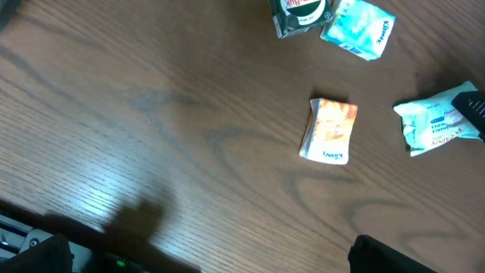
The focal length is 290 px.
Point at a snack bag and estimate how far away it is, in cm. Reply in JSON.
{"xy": [434, 123], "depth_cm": 37.8}
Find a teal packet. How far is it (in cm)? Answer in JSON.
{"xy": [359, 29], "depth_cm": 33.8}
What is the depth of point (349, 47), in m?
0.35
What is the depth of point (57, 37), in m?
0.31
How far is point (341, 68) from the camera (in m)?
0.37
